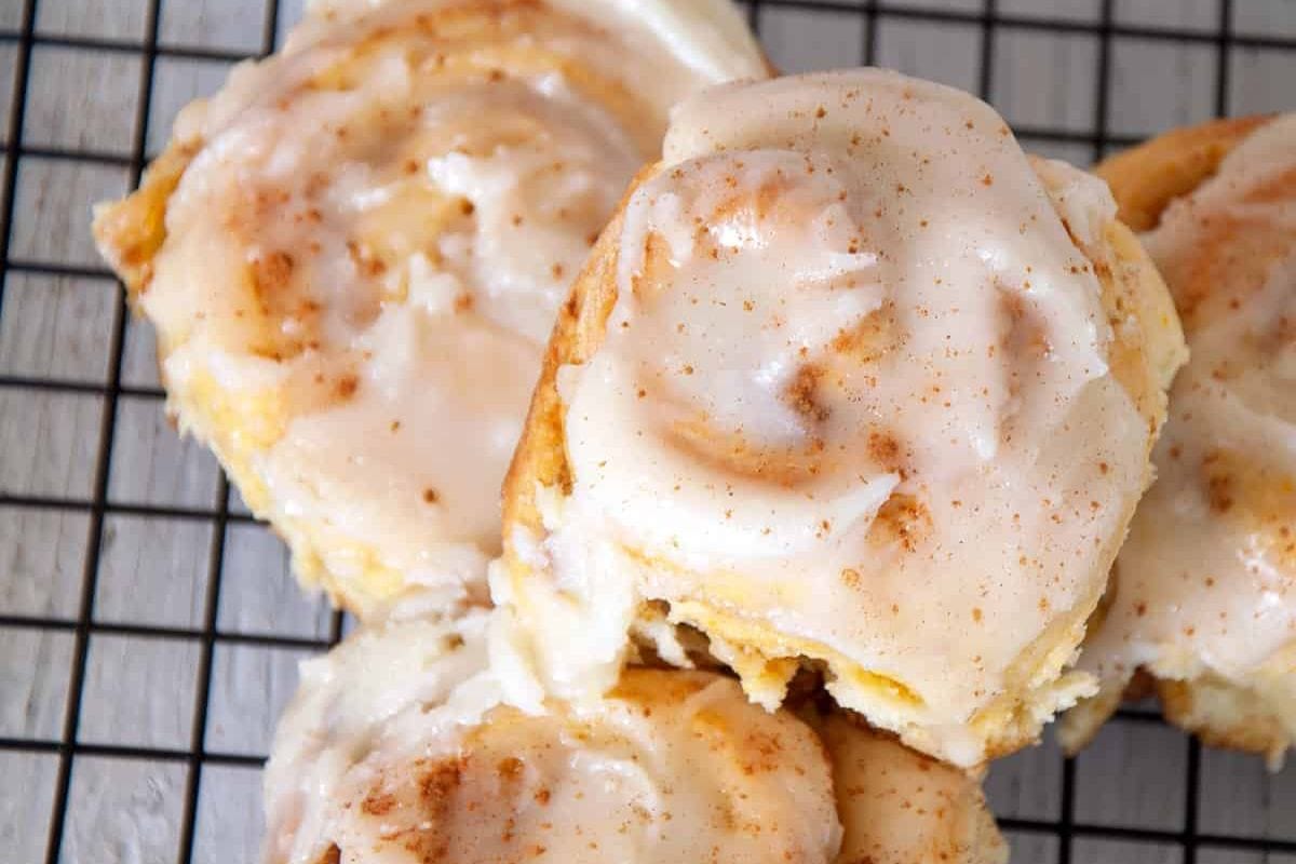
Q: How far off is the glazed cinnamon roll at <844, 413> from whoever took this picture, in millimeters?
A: ~293 mm.
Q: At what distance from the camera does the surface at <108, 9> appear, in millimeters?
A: ~416 mm.
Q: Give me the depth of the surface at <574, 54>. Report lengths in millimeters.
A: ~362 mm.
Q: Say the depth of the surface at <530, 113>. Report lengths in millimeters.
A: ~359 mm.
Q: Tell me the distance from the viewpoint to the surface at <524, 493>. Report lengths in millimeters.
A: ~314 mm.
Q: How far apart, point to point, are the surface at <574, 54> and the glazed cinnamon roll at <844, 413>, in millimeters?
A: ~97 mm.
